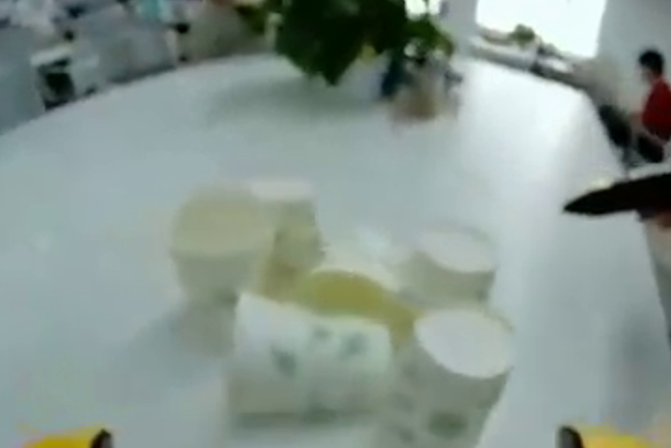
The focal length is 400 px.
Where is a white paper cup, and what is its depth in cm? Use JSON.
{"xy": [223, 225], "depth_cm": 24.1}
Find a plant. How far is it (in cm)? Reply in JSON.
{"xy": [328, 19], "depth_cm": 57.3}
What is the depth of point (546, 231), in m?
0.416
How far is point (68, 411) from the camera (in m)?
0.208
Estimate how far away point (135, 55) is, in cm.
194.3
